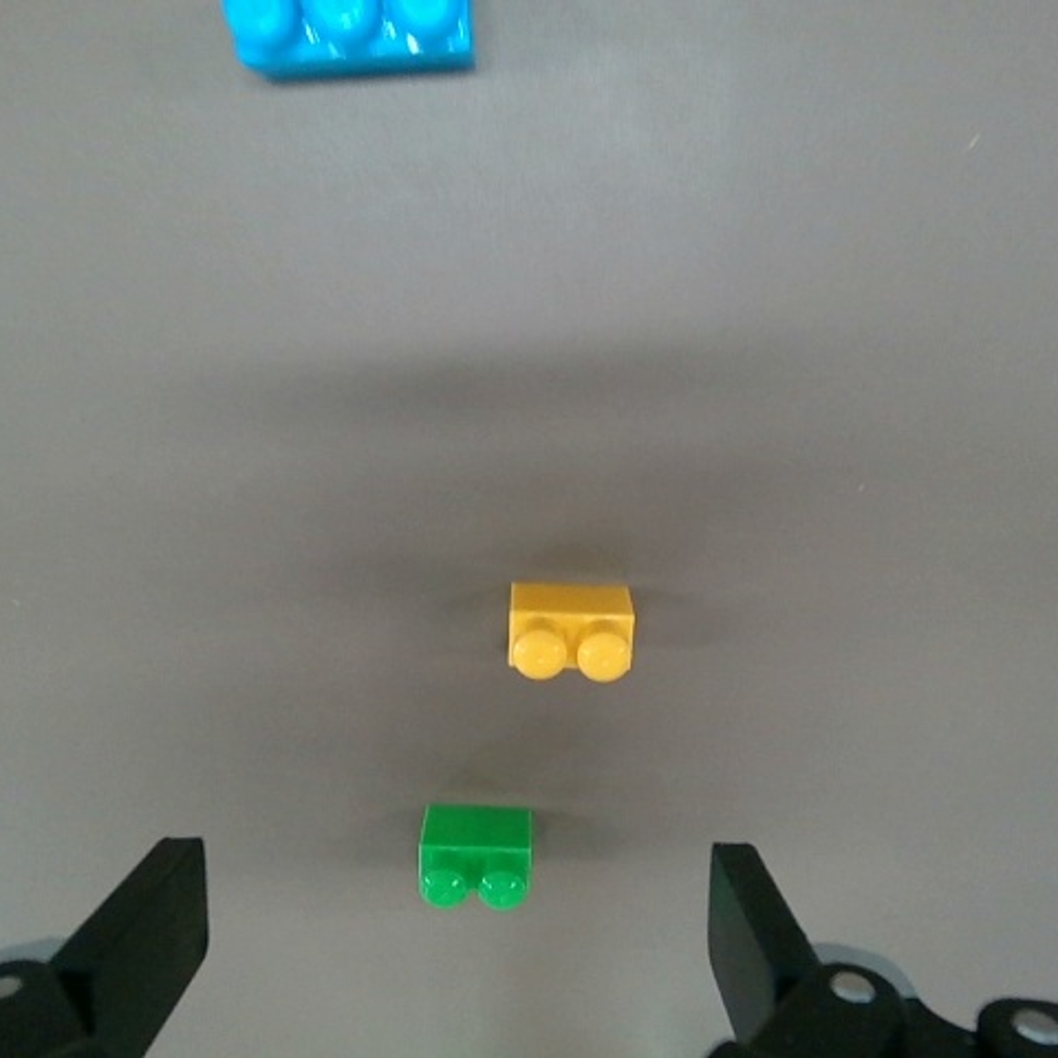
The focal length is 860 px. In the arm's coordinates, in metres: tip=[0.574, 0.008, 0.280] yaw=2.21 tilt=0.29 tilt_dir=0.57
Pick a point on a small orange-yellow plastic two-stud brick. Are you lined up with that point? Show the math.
Small orange-yellow plastic two-stud brick: pixel (565, 627)
Where the gripper would land: (504, 452)
Gap right in the picture ≈ 0.030 m
Gap up in the picture ≈ -0.079 m
Picture right, in the arm's axes = (cos(yaw), sin(yaw)) = (cos(2.21), sin(2.21)) = (-0.597, 0.803)
Picture up, in the arm's axes = (-sin(yaw), cos(yaw)) = (-0.803, -0.597)
Move = gap right × picture right + gap up × picture up = 0.030 × (-0.597, 0.803) + (-0.079) × (-0.803, -0.597) = (0.046, 0.071) m
New position = tip + move = (0.574, 0.008) + (0.046, 0.071) = (0.620, 0.079) m
Distance to move = √(0.046² + 0.071²) = 0.085 m
Lined up (within 0.02 m)? 0.085 ≥ 0.02, so no
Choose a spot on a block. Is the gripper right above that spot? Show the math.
Block: pixel (285, 38)
Where the gripper would land: (504, 452)
Gap right in the picture ≈ -0.079 m
Gap up in the picture ≈ 0.179 m
Picture right, in the arm's axes = (cos(yaw), sin(yaw)) = (cos(2.21), sin(2.21)) = (-0.597, 0.803)
Picture up, in the arm's axes = (-sin(yaw), cos(yaw)) = (-0.803, -0.597)
Move = gap right × picture right + gap up × picture up = -0.079 × (-0.597, 0.803) + 0.179 × (-0.803, -0.597) = (-0.097, -0.170) m
New position = tip + move = (0.574, 0.008) + (-0.097, -0.170) = (0.477, -0.162) m
Distance to move = √((-0.097)² + (-0.170)²) = 0.196 m
Lined up (within 0.02 m)? 0.196 ≥ 0.02, so no
